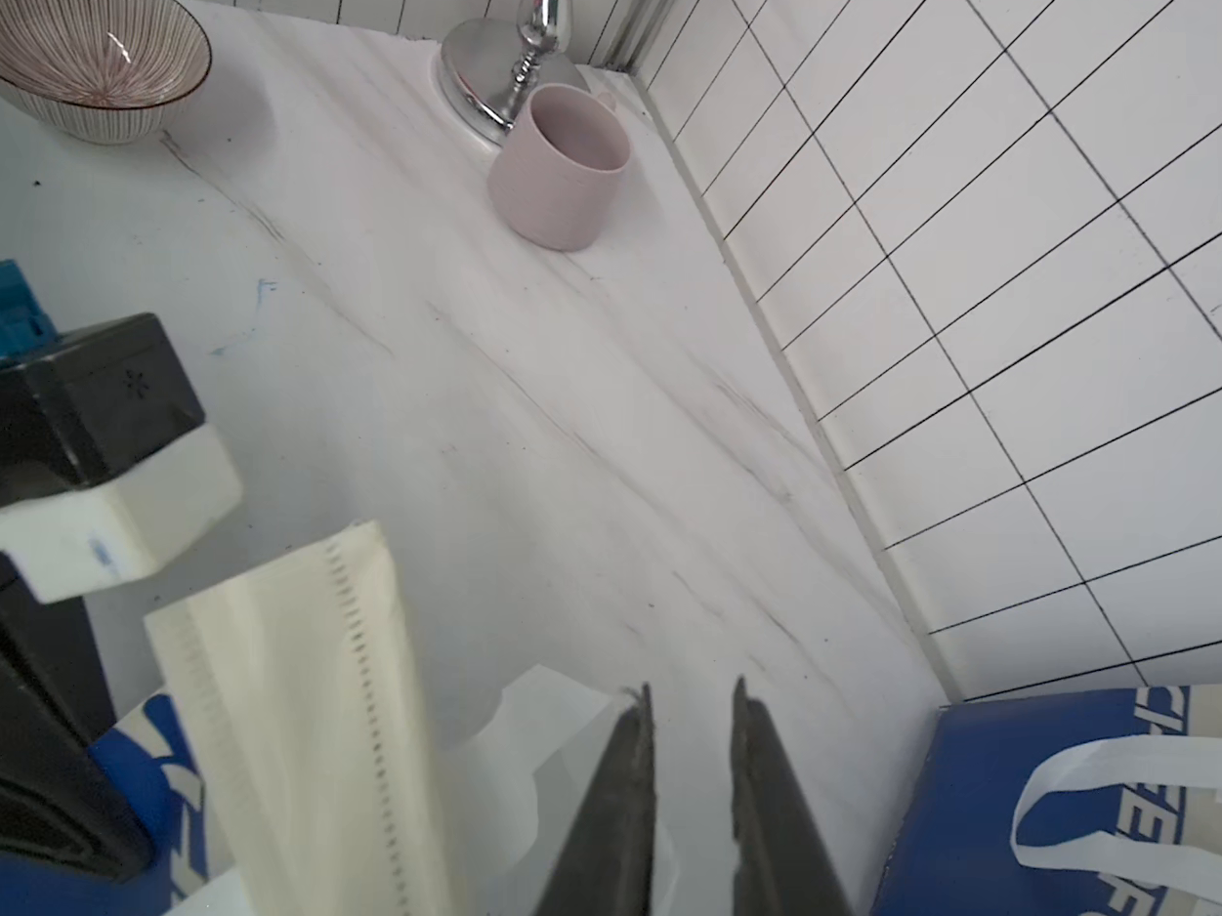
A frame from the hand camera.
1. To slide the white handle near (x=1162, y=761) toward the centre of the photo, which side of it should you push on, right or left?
Right.
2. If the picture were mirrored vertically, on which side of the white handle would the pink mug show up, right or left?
Left.
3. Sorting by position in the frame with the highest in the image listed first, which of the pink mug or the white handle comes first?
The pink mug.
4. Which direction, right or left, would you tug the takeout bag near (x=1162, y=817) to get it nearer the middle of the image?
Left.
